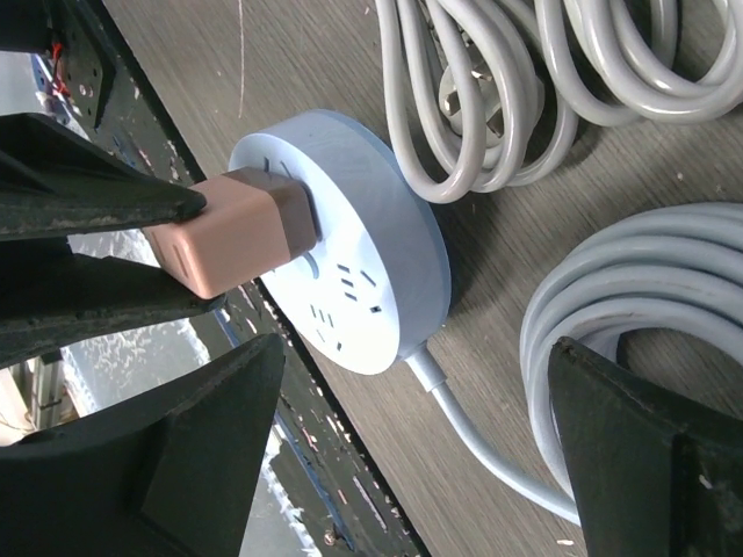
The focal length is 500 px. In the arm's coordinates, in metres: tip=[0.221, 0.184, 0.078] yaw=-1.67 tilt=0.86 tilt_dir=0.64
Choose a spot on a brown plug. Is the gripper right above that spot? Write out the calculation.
Brown plug: at (252, 231)
Spot straight below the gripper: (522, 291)
Offset right in the image ≈ -0.051 m
Offset up in the image ≈ 0.031 m
Image right, in the arm's axes = (cos(yaw), sin(yaw)) = (cos(-1.67), sin(-1.67)) = (-0.099, -0.995)
Image up, in the arm's axes = (-sin(yaw), cos(yaw)) = (0.995, -0.099)
Move = offset right × image right + offset up × image up = -0.051 × (-0.099, -0.995) + 0.031 × (0.995, -0.099) = (0.036, 0.048) m
New position = tip + move = (0.221, 0.184) + (0.036, 0.048) = (0.257, 0.232) m
Distance to move = √(0.036² + 0.048²) = 0.060 m
Lined up (within 0.02 m)? 0.060 ≥ 0.02, so no
